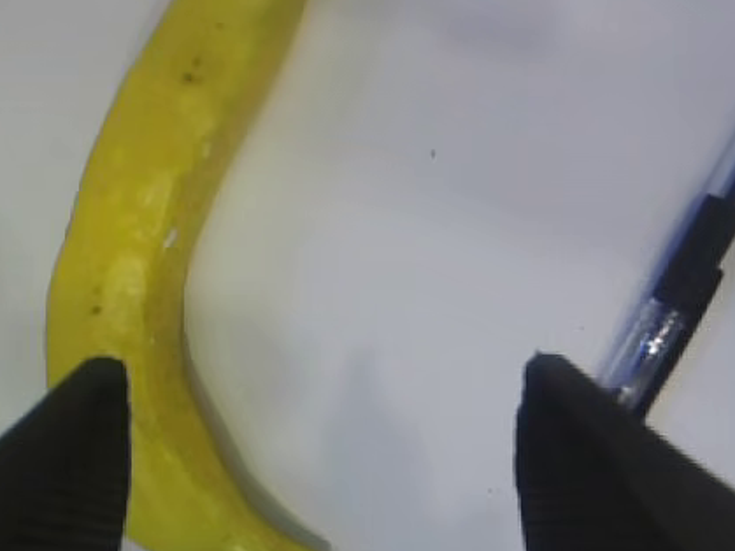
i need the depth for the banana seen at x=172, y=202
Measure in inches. It's about 9.1 inches away.
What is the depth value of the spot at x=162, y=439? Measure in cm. 24.7 centimeters.
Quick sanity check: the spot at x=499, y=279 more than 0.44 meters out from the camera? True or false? False.
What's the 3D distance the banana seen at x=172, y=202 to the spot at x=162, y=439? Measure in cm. About 6.8 centimeters, straight-line.
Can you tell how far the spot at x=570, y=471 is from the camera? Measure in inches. That's 4.0 inches.
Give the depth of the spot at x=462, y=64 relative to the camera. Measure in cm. 23.7 centimeters, roughly.
